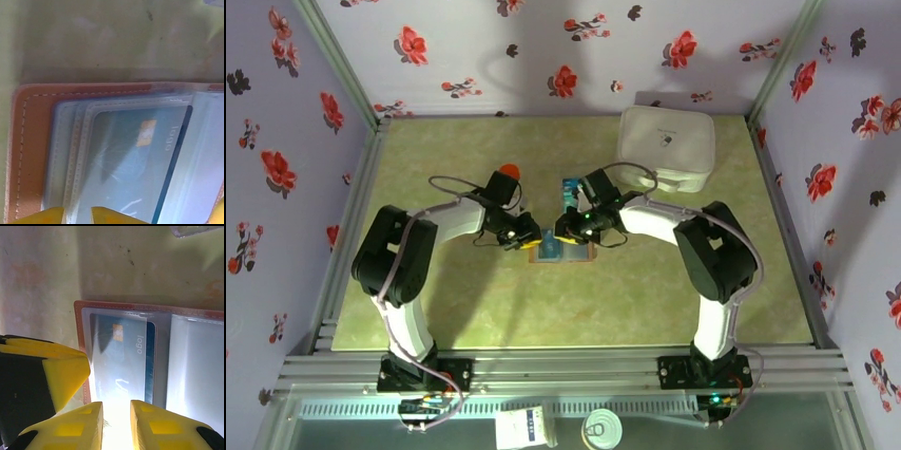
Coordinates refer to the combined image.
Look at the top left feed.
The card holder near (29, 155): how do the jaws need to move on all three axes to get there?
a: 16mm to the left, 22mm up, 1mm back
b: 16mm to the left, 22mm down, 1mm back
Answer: a: 16mm to the left, 22mm up, 1mm back
